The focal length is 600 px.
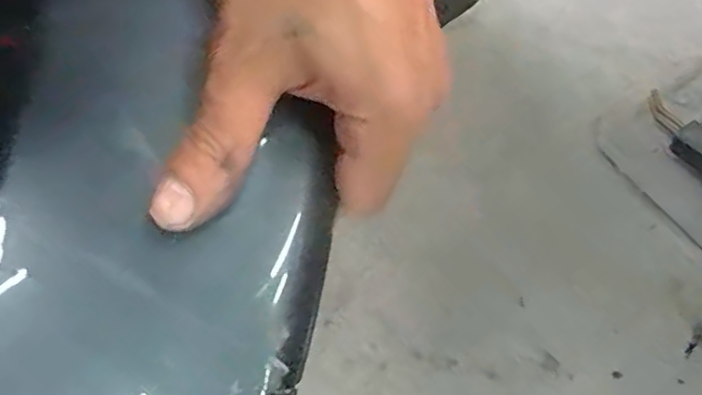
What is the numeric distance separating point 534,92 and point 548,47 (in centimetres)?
7.5

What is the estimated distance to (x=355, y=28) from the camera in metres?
0.180

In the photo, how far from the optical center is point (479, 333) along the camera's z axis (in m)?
0.532

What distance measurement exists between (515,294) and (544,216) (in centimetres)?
9.1

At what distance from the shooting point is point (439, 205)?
593 millimetres

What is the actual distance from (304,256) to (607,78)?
1.782 feet

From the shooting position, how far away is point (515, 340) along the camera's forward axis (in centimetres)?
52.2

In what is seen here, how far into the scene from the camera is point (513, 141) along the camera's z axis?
2.070ft

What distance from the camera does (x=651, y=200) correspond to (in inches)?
22.11

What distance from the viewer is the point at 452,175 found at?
0.614m

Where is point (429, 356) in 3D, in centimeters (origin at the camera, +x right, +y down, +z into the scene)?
(7.1, 14.1, 52.9)

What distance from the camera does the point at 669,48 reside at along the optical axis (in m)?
0.657

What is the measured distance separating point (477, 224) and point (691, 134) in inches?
9.00

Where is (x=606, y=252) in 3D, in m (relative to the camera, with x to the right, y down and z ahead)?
(0.248, 0.054, 0.551)

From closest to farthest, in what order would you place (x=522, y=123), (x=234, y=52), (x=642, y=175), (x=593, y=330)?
(x=234, y=52) < (x=593, y=330) < (x=642, y=175) < (x=522, y=123)

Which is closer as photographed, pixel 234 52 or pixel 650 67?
pixel 234 52

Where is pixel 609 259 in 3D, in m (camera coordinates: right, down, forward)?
(0.248, 0.060, 0.547)

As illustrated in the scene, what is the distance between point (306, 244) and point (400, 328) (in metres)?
0.338

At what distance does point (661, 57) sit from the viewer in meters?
0.648

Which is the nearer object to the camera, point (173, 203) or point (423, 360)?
point (173, 203)

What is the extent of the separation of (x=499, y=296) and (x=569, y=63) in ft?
0.992

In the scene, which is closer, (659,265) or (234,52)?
(234,52)

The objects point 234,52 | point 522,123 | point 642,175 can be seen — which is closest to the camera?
point 234,52
